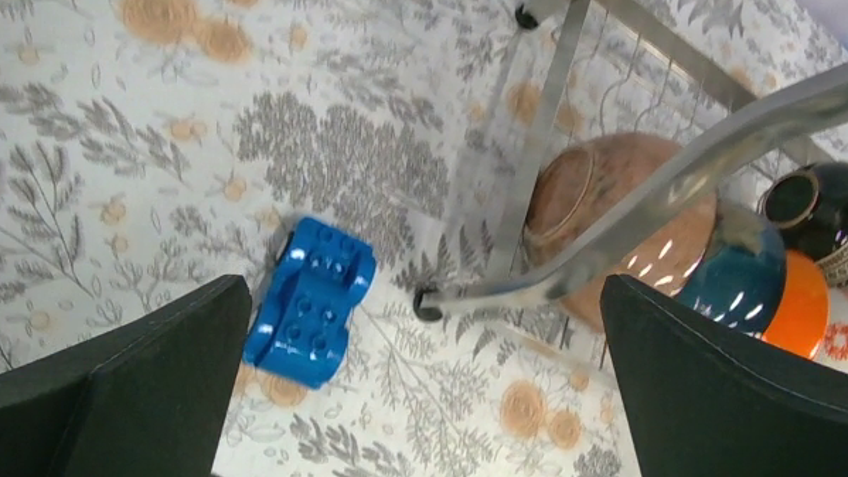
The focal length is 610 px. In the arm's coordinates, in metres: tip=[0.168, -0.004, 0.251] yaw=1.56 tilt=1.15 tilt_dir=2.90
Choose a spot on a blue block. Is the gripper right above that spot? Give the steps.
Blue block: at (323, 273)
Spot straight below the gripper: (239, 314)
Offset right in the picture ≈ 0.044 m
Offset up in the picture ≈ 0.024 m
Picture right, in the arm's axes = (cos(yaw), sin(yaw)) = (cos(1.56), sin(1.56)) = (0.011, 1.000)
Picture up, in the arm's axes = (-sin(yaw), cos(yaw)) = (-1.000, 0.011)
Move = offset right × picture right + offset up × picture up = 0.044 × (0.011, 1.000) + 0.024 × (-1.000, 0.011) = (-0.024, 0.044) m
New position = tip + move = (0.168, -0.004) + (-0.024, 0.044) = (0.144, 0.040) m
Length of the move = √((-0.024)² + 0.044²) = 0.050 m
Lined up (within 0.02 m)? 0.050 ≥ 0.02, so no
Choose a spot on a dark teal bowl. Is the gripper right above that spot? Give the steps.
Dark teal bowl: at (732, 292)
Spot straight below the gripper: (239, 314)
Offset right in the picture ≈ 0.253 m
Offset up in the picture ≈ 0.014 m
Picture right, in the arm's axes = (cos(yaw), sin(yaw)) = (cos(1.56), sin(1.56)) = (0.011, 1.000)
Picture up, in the arm's axes = (-sin(yaw), cos(yaw)) = (-1.000, 0.011)
Move = offset right × picture right + offset up × picture up = 0.253 × (0.011, 1.000) + 0.014 × (-1.000, 0.011) = (-0.011, 0.253) m
New position = tip + move = (0.168, -0.004) + (-0.011, 0.253) = (0.157, 0.249) m
Length of the move = √((-0.011)² + 0.253²) = 0.253 m
Lined up (within 0.02 m)? 0.253 ≥ 0.02, so no
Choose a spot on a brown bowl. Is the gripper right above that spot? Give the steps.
Brown bowl: at (603, 167)
Spot straight below the gripper: (239, 314)
Offset right in the picture ≈ 0.168 m
Offset up in the picture ≈ 0.081 m
Picture right, in the arm's axes = (cos(yaw), sin(yaw)) = (cos(1.56), sin(1.56)) = (0.011, 1.000)
Picture up, in the arm's axes = (-sin(yaw), cos(yaw)) = (-1.000, 0.011)
Move = offset right × picture right + offset up × picture up = 0.168 × (0.011, 1.000) + 0.081 × (-1.000, 0.011) = (-0.079, 0.169) m
New position = tip + move = (0.168, -0.004) + (-0.079, 0.169) = (0.089, 0.165) m
Length of the move = √((-0.079)² + 0.169²) = 0.187 m
Lined up (within 0.02 m)? 0.187 ≥ 0.02, so no
